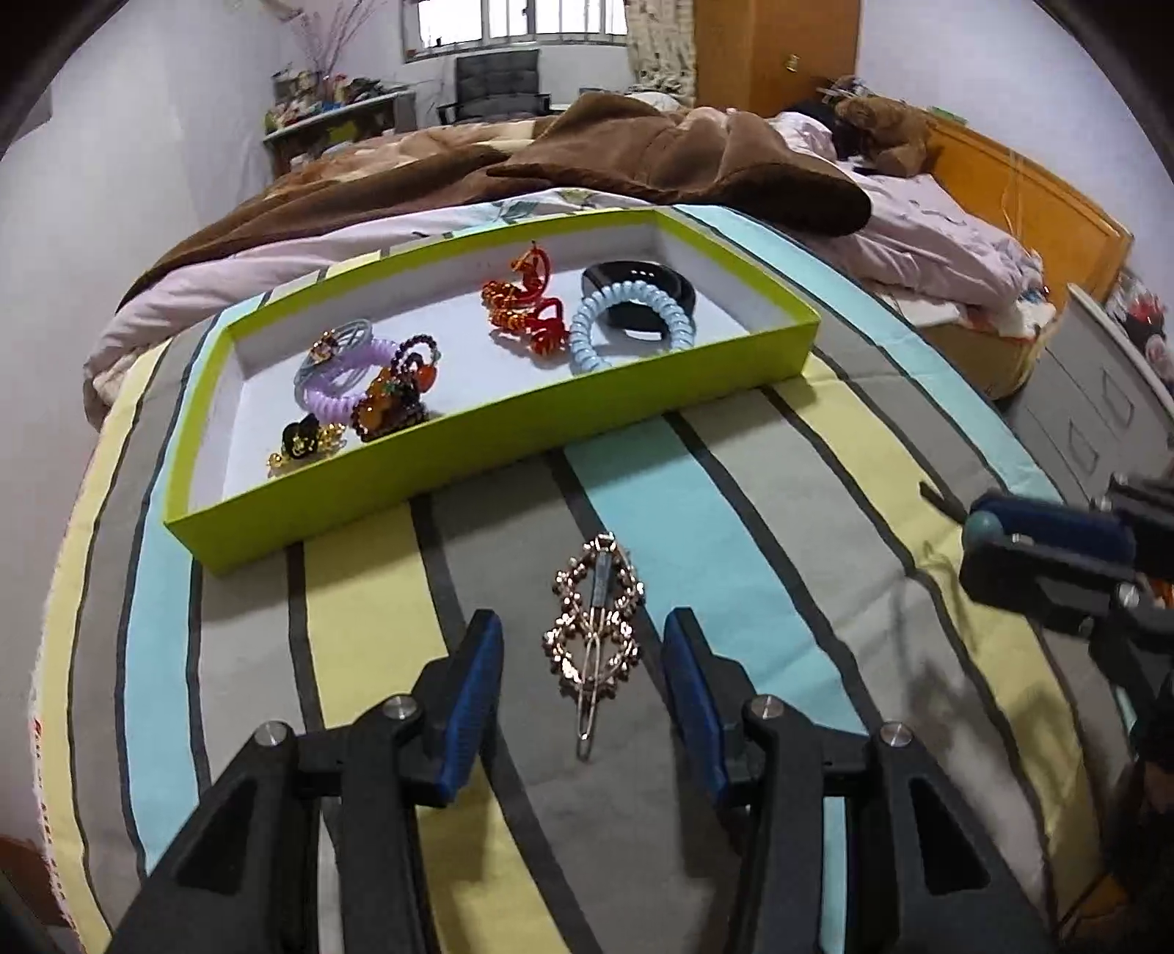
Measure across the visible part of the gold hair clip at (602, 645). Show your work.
Real size ~ 2.7 cm
Endpoints: (542, 642), (639, 648)
Size in the image = sqrt((639 - 542)**2 + (648 - 642)**2) = 97 px
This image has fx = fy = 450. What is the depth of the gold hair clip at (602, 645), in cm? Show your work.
Distance = focal length * real size / size in the image = 450 * 2.7 / 97 = 12.5 cm
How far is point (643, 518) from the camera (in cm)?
14.9
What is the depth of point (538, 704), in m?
0.113
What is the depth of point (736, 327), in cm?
22.0
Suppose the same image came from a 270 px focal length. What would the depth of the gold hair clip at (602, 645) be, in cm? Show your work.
Distance = focal length * real size / size in the image = 270 * 2.7 / 97 = 7.5 cm
